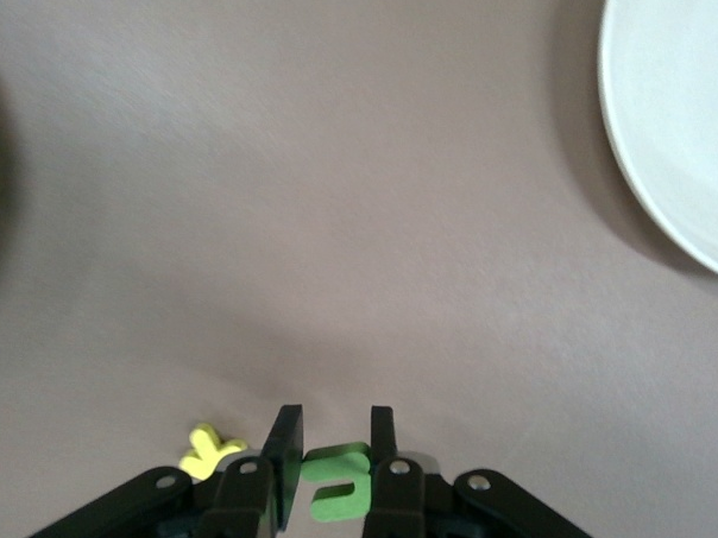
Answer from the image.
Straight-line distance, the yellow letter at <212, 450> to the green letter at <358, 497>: 0.084 metres.
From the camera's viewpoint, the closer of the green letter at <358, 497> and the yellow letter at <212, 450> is the green letter.
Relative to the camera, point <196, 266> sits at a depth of 0.206 metres.
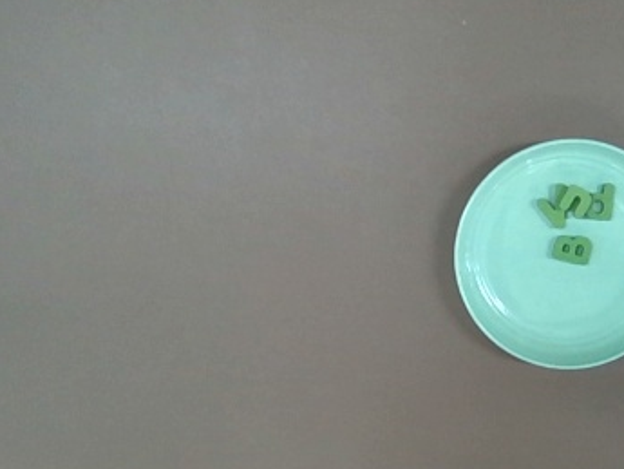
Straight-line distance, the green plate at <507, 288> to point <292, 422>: 0.238 metres.
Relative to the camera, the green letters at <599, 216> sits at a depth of 0.582 metres.
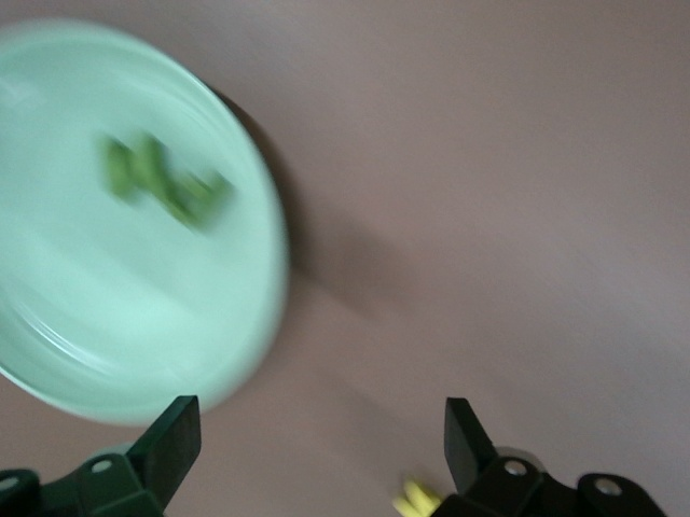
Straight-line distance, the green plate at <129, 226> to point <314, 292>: 0.108 metres.
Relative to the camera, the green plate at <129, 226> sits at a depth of 0.229 metres.
